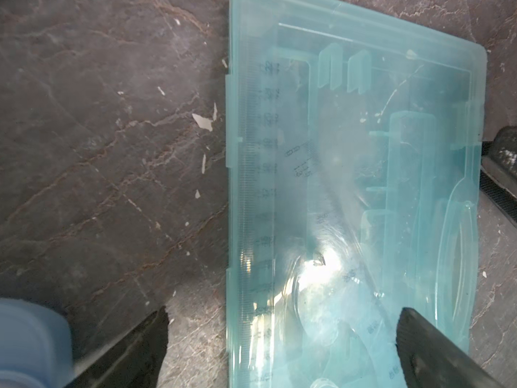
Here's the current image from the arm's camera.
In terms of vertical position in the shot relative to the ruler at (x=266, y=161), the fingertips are further down.
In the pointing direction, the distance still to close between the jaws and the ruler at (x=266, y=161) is 47 millimeters.
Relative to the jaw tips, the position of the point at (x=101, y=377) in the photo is lower.
